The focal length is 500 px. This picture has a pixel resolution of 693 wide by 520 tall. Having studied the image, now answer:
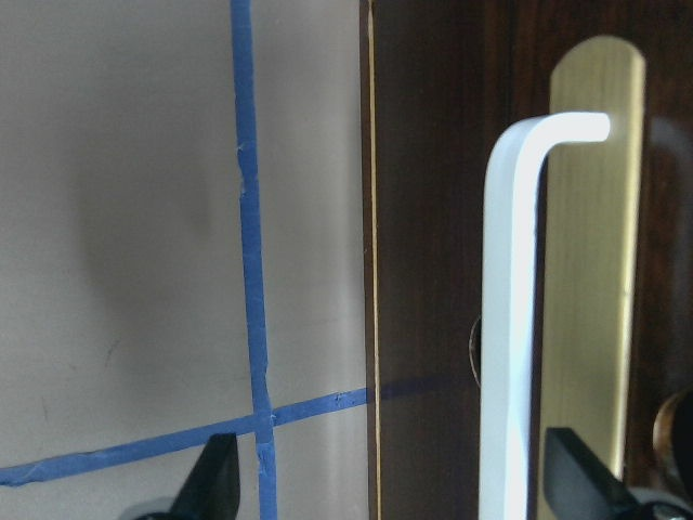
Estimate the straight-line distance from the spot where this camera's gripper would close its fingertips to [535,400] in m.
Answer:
0.050

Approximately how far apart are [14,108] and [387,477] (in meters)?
0.261

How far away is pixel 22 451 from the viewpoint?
0.750 ft

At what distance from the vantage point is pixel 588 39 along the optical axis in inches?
5.56

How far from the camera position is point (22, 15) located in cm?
20.9

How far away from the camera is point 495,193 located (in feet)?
0.433

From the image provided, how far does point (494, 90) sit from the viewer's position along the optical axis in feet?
0.589

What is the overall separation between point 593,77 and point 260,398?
0.218 metres

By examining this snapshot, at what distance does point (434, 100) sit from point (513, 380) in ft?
0.419

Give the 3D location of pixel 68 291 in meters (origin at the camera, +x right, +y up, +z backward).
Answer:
(-0.128, -0.014, -0.229)

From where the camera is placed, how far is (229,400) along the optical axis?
0.266 m

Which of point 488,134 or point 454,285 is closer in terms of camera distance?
point 488,134

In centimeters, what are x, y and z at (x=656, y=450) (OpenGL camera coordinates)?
(8.3, -5.1, -13.4)

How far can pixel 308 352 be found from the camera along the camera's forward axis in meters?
0.282

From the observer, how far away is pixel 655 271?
129 mm

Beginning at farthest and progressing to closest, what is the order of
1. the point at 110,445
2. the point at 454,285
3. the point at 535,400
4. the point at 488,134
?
the point at 110,445
the point at 454,285
the point at 488,134
the point at 535,400

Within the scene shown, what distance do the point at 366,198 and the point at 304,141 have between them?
1.81 inches

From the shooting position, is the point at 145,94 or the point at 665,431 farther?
the point at 145,94

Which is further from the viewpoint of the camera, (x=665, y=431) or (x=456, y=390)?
(x=456, y=390)

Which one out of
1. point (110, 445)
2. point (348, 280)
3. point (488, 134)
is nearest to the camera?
point (488, 134)

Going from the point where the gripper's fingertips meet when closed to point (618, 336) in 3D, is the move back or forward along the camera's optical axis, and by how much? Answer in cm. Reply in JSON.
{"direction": "back", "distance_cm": 2.4}

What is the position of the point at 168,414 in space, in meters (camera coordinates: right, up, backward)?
(-0.092, -0.077, -0.254)

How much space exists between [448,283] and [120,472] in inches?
7.30

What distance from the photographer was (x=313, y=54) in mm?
263

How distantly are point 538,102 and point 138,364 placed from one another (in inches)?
8.27

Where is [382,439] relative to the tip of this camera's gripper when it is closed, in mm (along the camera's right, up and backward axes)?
(7, -45, -130)

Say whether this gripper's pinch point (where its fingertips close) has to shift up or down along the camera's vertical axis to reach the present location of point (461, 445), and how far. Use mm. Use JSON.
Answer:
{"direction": "down", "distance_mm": 24}
